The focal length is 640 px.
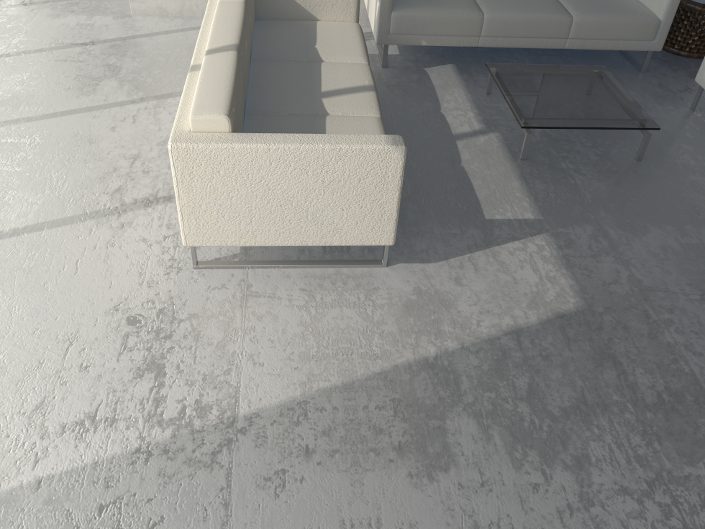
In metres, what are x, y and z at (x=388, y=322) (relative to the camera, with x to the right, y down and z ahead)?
(0.13, 0.21, 2.36)

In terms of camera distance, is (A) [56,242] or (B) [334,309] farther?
(A) [56,242]

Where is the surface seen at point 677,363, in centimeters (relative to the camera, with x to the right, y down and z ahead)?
(116, 35, 228)

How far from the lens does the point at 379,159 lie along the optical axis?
7.21 ft

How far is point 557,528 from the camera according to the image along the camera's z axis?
178 cm

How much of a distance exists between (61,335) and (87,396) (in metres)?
0.31

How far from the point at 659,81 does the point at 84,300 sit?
147 inches

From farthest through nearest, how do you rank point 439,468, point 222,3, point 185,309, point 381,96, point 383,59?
1. point 383,59
2. point 381,96
3. point 222,3
4. point 185,309
5. point 439,468

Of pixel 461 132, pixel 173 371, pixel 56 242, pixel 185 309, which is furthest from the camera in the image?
pixel 461 132

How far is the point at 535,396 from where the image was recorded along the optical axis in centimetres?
213

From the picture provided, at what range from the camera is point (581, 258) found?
2706 mm

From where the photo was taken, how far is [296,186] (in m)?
2.24

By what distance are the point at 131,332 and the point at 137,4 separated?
124 inches

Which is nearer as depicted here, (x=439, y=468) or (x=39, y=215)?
(x=439, y=468)

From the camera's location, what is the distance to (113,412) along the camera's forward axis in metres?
1.99

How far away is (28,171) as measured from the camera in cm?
298

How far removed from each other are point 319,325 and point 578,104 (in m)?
2.02

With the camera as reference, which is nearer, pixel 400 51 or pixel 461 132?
pixel 461 132

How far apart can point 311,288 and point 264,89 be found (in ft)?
3.37

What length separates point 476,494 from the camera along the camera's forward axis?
185 cm

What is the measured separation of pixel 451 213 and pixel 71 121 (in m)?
2.04

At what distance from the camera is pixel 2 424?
1942mm

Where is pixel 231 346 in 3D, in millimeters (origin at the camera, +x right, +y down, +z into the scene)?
(-423, 286, 2227)
